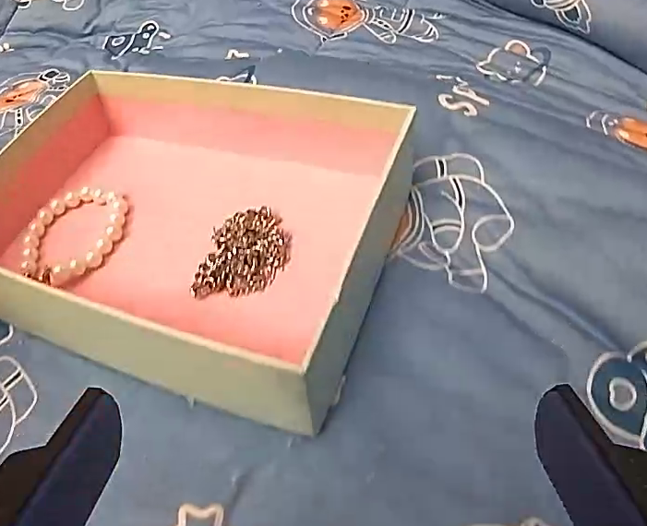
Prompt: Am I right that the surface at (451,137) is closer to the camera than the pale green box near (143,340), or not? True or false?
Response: false

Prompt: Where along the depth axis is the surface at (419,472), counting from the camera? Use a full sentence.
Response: The depth of the surface at (419,472) is 190 mm.

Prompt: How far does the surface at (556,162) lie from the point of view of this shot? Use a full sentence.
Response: The estimated depth of the surface at (556,162) from the camera is 271 mm.

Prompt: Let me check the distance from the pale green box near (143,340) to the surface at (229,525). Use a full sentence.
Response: The direct distance between the pale green box near (143,340) and the surface at (229,525) works out to 71 mm.

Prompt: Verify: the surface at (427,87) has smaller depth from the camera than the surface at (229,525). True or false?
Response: false

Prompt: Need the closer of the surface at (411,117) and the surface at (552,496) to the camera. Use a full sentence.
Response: The surface at (411,117) and the surface at (552,496) differ in depth, and the closer of them is the surface at (552,496).

